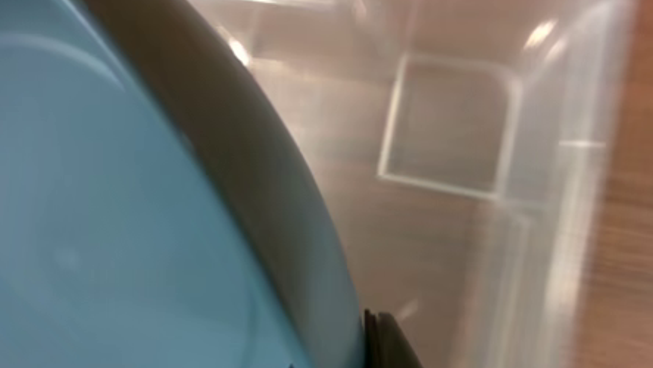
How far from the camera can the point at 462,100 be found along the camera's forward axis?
0.28 meters

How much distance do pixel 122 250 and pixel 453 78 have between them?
209 millimetres

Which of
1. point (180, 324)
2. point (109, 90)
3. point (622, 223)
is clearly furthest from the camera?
point (622, 223)

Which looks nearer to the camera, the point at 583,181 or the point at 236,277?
the point at 236,277

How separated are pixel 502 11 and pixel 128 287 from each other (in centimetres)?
23.5

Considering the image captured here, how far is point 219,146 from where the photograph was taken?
6.5 centimetres

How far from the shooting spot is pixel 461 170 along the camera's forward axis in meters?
0.28

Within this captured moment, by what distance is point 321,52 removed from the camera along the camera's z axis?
0.934ft

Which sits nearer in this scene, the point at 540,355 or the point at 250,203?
the point at 250,203

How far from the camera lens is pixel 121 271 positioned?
0.454ft

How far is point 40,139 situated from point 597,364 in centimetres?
27.6

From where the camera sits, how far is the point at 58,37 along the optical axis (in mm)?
110

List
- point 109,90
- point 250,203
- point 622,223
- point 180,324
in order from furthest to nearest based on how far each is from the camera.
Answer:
point 622,223, point 180,324, point 109,90, point 250,203

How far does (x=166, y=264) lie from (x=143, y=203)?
0.02 meters

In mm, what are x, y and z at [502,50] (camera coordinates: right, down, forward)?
(104, -79, 271)

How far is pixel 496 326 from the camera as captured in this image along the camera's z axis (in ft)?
0.88

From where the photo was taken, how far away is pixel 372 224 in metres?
0.29

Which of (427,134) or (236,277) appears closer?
(236,277)

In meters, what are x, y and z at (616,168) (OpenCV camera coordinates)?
(0.162, -0.008, 0.253)

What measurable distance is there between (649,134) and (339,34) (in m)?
0.18

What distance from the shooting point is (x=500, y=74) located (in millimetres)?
272

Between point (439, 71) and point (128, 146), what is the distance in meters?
0.20

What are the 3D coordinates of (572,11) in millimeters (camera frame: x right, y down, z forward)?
(143, -100, 260)
